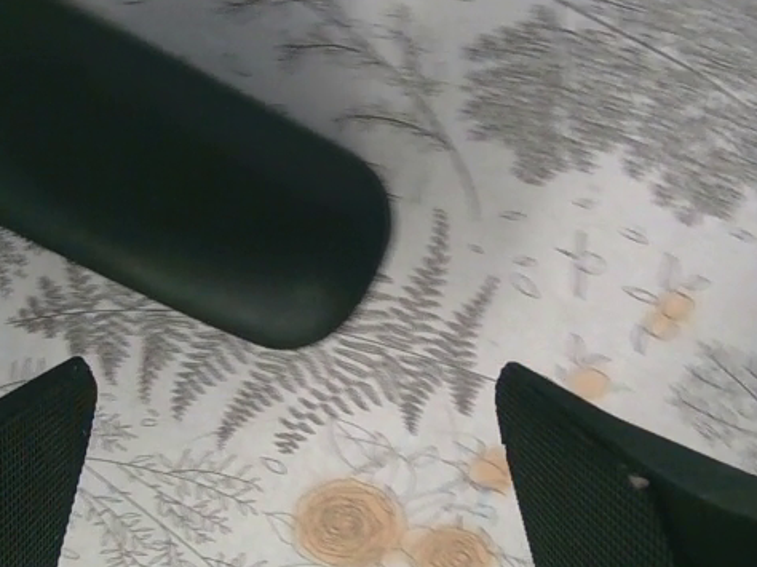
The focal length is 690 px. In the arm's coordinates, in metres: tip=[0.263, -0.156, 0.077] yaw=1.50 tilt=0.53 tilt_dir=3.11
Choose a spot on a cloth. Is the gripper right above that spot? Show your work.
Cloth: at (649, 87)
Where the gripper would land: (302, 305)
Offset right in the picture ~ 0.098 m
Offset up in the picture ~ 0.057 m
Picture right, in the arm's axes = (cos(yaw), sin(yaw)) = (cos(1.50), sin(1.50)) = (0.071, 0.997)
Picture up, in the arm's axes = (-sin(yaw), cos(yaw)) = (-0.997, 0.071)
Move = offset right * picture right + offset up * picture up = 0.098 * (0.071, 0.997) + 0.057 * (-0.997, 0.071) = (-0.050, 0.102) m
Target = tip + move = (0.263, -0.156) + (-0.050, 0.102) = (0.213, -0.054) m
Length of the move = sqrt((-0.050)**2 + 0.102**2) = 0.114 m
Lined up (within 0.02 m)? 0.114 >= 0.02, so no
